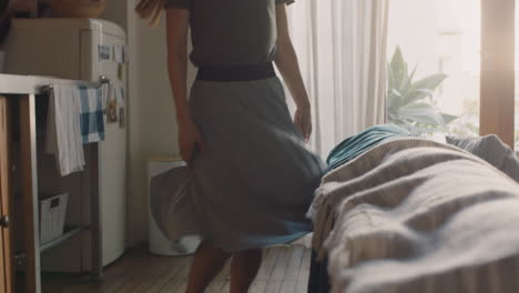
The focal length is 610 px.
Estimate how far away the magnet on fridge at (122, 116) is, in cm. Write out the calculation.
Endpoints: (121, 106), (121, 127)
True size ≈ 11.2 cm
Size in the image = 127 − 106 = 21 px
Distance = focal length × true size ÷ size in the image = 610 × 11.2 ÷ 21 = 325.3 cm
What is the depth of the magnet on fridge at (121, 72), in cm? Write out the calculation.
Endpoints: (122, 63), (120, 80)
True size ≈ 9.2 cm
Size in the image = √((122 − 120)² + (80 − 63)²) = 17 px
Distance = focal length × true size ÷ size in the image = 610 × 9.2 ÷ 17 = 330.1 cm
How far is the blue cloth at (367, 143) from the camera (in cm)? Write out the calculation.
Endpoints: (325, 170), (411, 133)
True size ≈ 22.6 cm
Size in the image = √((411 − 325)² + (170 − 133)²) = 94 px
Distance = focal length × true size ÷ size in the image = 610 × 22.6 ÷ 94 = 146.7 cm
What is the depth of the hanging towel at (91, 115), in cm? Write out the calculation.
Endpoints: (90, 86), (93, 142)
True size ≈ 25.0 cm
Size in the image = √((93 − 90)² + (142 − 86)²) = 56 px
Distance = focal length × true size ÷ size in the image = 610 × 25.0 ÷ 56 = 272.3 cm
